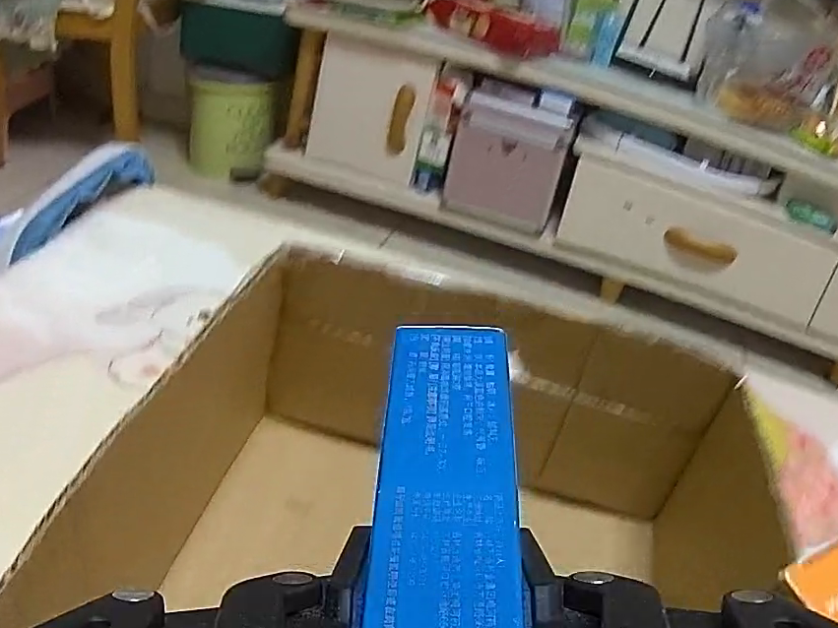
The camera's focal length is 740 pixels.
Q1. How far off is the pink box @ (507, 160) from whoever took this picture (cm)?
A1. 117.4cm.

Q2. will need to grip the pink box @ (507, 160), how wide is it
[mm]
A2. 183mm.

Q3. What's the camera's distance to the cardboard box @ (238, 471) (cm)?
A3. 27.6cm.

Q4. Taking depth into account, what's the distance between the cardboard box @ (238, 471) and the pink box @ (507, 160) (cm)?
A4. 99.2cm.

